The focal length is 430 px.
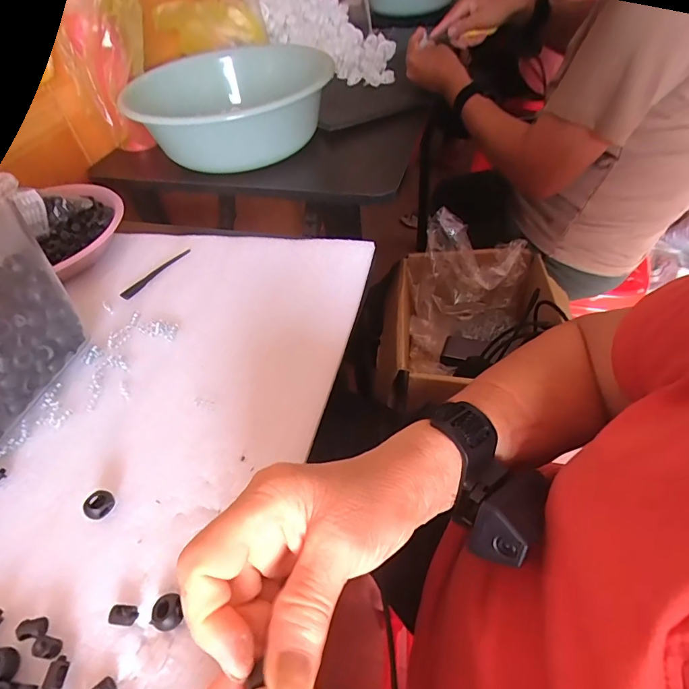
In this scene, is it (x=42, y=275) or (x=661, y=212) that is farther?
(x=661, y=212)

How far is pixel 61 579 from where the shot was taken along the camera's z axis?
0.262 metres

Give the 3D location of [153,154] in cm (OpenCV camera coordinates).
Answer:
(-31.3, -31.1, 69.8)

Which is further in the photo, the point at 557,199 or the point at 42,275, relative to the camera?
the point at 557,199

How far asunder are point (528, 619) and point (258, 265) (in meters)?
0.362

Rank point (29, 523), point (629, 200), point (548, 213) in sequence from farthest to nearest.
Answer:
point (548, 213) > point (629, 200) > point (29, 523)

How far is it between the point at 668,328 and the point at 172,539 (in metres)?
0.333

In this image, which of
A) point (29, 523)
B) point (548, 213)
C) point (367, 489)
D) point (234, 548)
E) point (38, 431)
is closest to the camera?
point (234, 548)

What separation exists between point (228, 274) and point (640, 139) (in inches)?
21.85

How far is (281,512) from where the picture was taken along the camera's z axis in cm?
19.0

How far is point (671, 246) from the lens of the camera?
5.074 ft

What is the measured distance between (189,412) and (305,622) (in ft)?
0.653

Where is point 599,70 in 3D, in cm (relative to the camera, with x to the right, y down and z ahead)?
(33.0, -35.5, 55.1)

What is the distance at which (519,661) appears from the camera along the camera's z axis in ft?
0.703

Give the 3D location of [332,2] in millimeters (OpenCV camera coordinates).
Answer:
(-23, -678, 844)

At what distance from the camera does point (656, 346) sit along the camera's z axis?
0.857 feet

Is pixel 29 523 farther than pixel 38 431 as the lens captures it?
No

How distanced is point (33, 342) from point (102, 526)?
0.158 meters

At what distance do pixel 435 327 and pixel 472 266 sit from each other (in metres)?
0.117

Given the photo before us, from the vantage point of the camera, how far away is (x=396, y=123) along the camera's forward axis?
0.731 meters

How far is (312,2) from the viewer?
0.839 metres

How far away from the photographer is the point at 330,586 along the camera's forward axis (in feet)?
0.595

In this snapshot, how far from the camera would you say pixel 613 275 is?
2.460 ft
